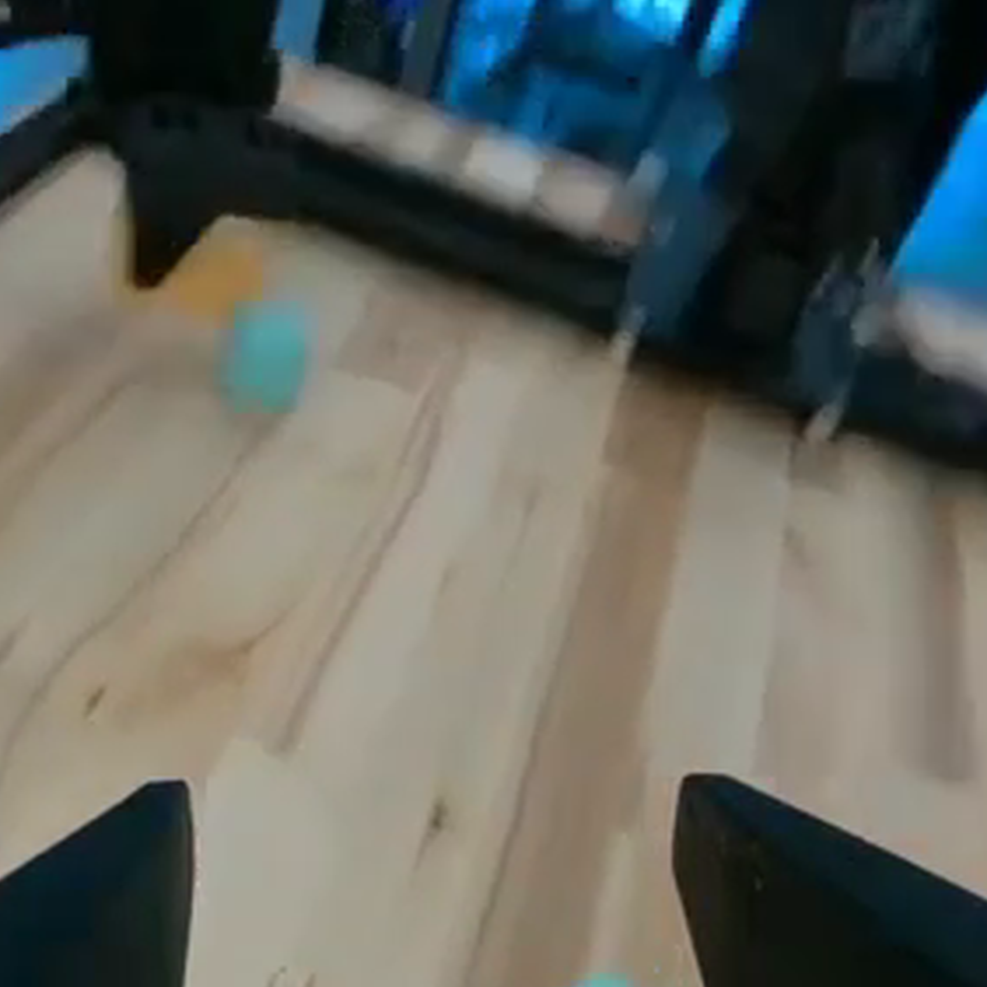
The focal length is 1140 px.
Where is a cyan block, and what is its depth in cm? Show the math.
Pixel: (267, 341)
Edge pixels: (264, 302), (264, 407)
Size in the image = 407 − 302 = 105 px
Real size ≈ 4.4 cm
Distance = focal length × real size ÷ size in the image = 1140 × 4.4 ÷ 105 = 47.8 cm
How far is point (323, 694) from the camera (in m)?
0.395
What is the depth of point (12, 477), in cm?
43.4
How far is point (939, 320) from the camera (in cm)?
68.4
